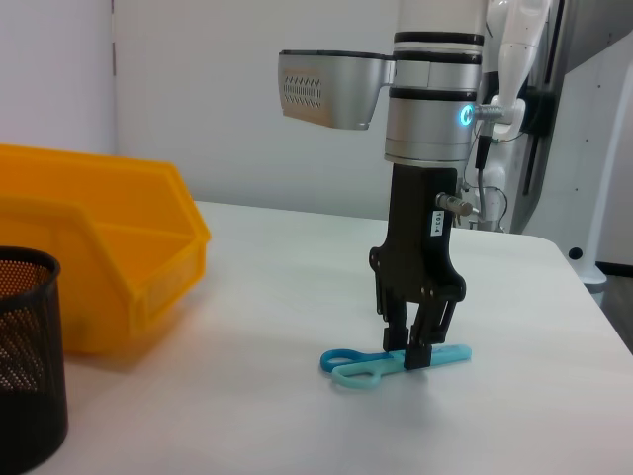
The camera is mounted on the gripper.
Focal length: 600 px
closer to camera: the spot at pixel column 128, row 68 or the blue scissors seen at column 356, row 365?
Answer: It looks like the blue scissors seen at column 356, row 365 is nearer.
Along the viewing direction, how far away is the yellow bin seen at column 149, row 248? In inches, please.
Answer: Roughly 21.0 inches.
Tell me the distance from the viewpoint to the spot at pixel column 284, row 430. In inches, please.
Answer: Roughly 14.9 inches.
